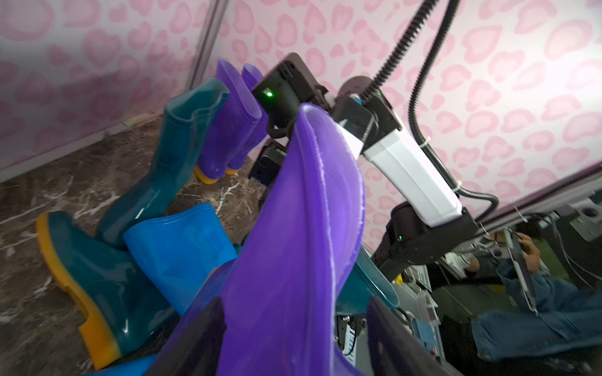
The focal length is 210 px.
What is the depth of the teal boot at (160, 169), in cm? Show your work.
True size ≈ 33.7 cm
Opposite edges: (117, 248), (213, 77)
Size in the image = √((213 − 117)² + (248 − 77)²) = 196 px
Depth = focal length × true size ÷ size in the image = 210 × 33.7 ÷ 196 = 36.1 cm
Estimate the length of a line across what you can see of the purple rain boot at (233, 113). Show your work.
True size ≈ 25.2 cm
Opposite edges: (220, 177), (242, 77)
Size in the image = √((242 − 220)² + (177 − 77)²) = 102 px
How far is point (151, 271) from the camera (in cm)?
33.9
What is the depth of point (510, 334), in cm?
99.5
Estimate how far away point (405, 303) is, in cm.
88.8
